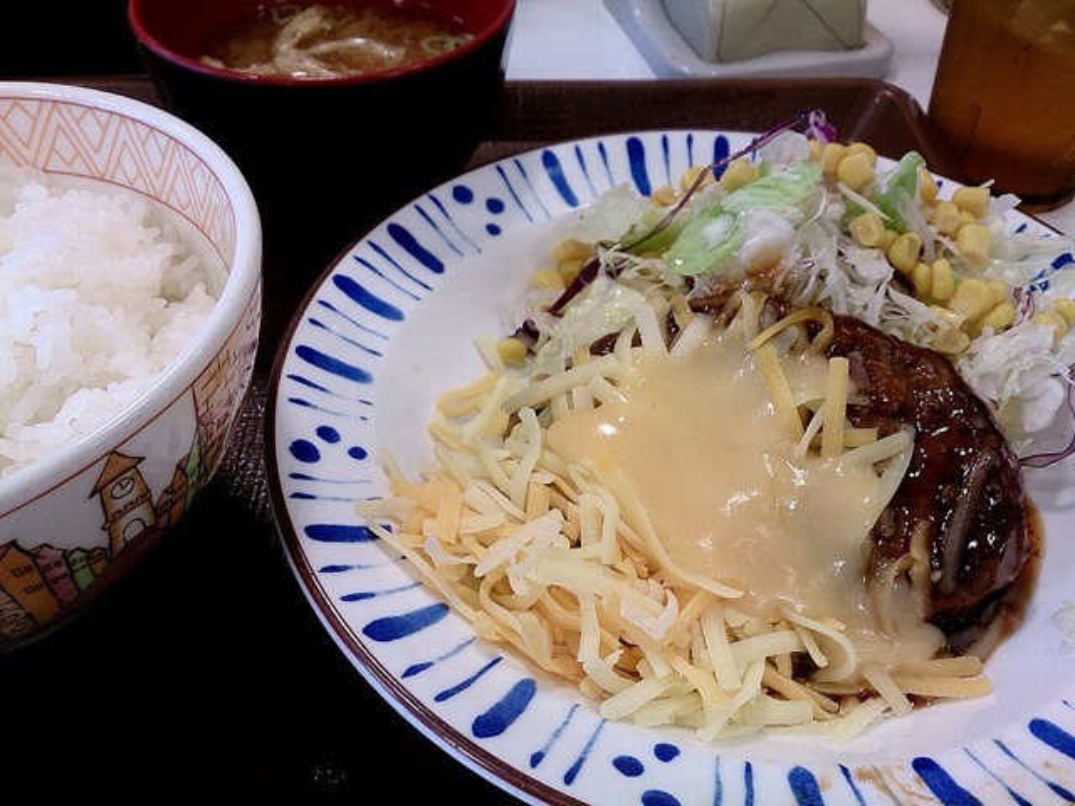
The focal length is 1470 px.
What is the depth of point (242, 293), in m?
0.307
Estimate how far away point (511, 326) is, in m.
0.450
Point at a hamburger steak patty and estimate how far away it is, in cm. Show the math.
Pixel: (941, 474)
Endpoints: (857, 319), (988, 618)
Apparent size = √((988 − 857)² + (618 − 319)²) = 326 px
True size ≈ 8.0 cm
Depth = focal length × true size / apparent size = 1470 × 8.0 / 326 = 36.1 cm
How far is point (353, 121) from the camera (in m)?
0.406
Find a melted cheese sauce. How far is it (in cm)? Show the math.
Pixel: (743, 486)
Endpoints: (625, 382), (931, 654)
Apparent size = √((931 − 625)² + (654 − 382)²) = 409 px
True size ≈ 9.9 cm
Depth = focal length × true size / apparent size = 1470 × 9.9 / 409 = 35.6 cm
